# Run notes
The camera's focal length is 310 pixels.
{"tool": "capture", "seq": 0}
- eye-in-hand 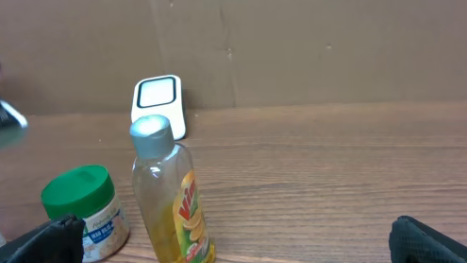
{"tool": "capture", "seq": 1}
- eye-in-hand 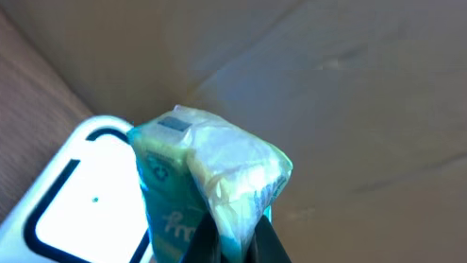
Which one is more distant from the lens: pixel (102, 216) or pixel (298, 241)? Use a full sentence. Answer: Of the pair pixel (102, 216) and pixel (298, 241), the one farther out is pixel (298, 241).
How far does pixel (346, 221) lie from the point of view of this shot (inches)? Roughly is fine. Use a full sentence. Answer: From the viewpoint of this photo, pixel (346, 221) is 10 inches away.
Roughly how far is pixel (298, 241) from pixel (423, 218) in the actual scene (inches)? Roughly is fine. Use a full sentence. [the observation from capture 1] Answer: From pixel (298, 241) to pixel (423, 218) it is 4 inches.
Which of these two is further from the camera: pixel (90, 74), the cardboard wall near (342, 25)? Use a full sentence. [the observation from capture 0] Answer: Measured from the camera, the farther of pixel (90, 74) and the cardboard wall near (342, 25) is pixel (90, 74).
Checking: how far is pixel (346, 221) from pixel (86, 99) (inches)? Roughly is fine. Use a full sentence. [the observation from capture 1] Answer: The Euclidean distance from pixel (346, 221) to pixel (86, 99) measures 10 inches.
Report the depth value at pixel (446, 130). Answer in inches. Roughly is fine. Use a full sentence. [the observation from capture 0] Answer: The distance between the lens and pixel (446, 130) is 18 inches.
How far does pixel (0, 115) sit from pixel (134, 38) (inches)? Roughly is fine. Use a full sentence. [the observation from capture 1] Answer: A straight line from pixel (134, 38) to pixel (0, 115) would be 5 inches long.
